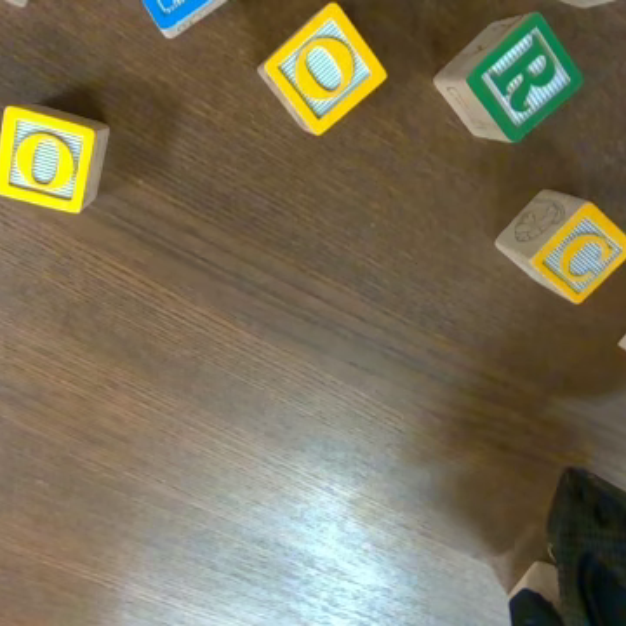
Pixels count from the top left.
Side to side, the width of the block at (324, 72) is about 1.2 inches.
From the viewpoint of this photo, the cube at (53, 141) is 7.4 inches away.
